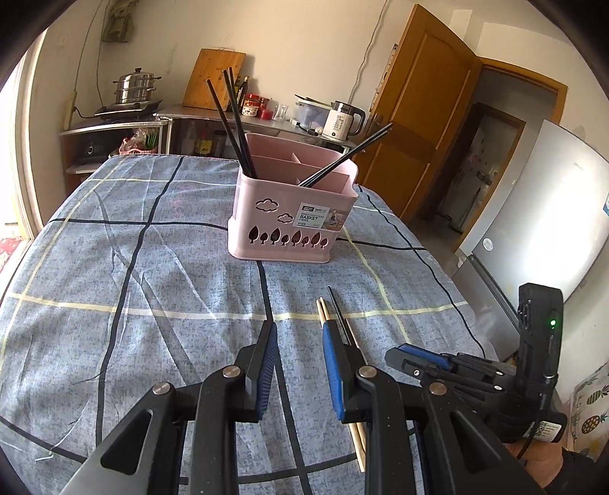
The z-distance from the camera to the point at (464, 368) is 165 mm.
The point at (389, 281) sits 345 mm from the camera.
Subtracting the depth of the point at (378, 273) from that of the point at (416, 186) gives 1321 mm.
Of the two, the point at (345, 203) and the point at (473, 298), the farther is the point at (473, 298).
